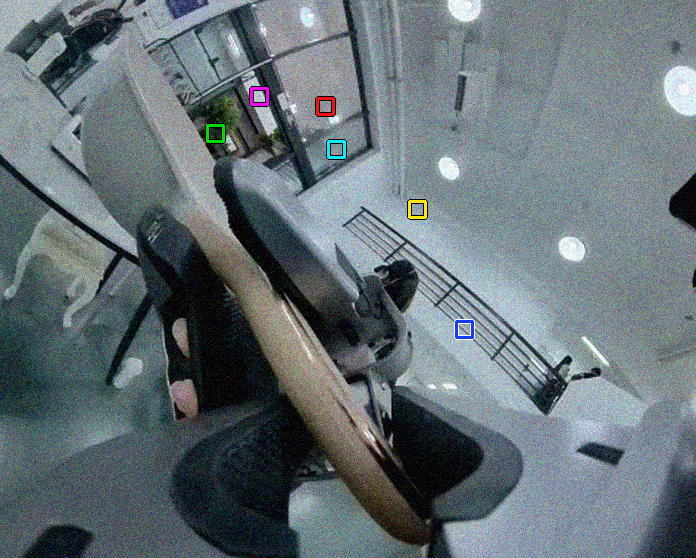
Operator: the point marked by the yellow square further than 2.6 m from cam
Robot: yes
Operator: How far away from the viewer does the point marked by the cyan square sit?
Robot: 4.08 m
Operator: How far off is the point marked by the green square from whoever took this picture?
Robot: 2.86 m
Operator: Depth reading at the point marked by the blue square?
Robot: 3.63 m
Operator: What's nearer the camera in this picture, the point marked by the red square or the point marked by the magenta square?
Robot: the point marked by the magenta square
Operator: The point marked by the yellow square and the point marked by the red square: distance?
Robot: 2.95 m
